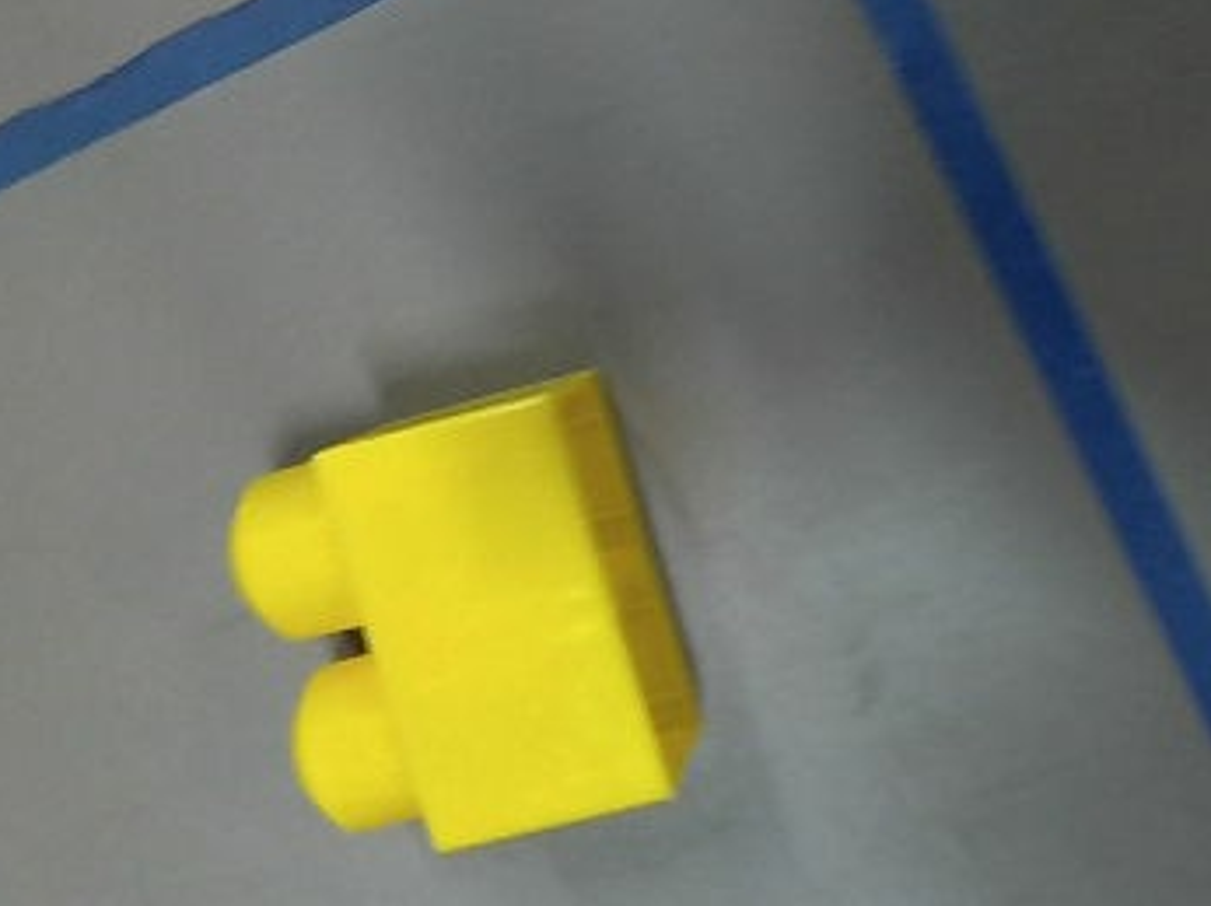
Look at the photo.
I'm about to grab the yellow block. How wide is it, in inches?
Answer: approximately 2.1 in
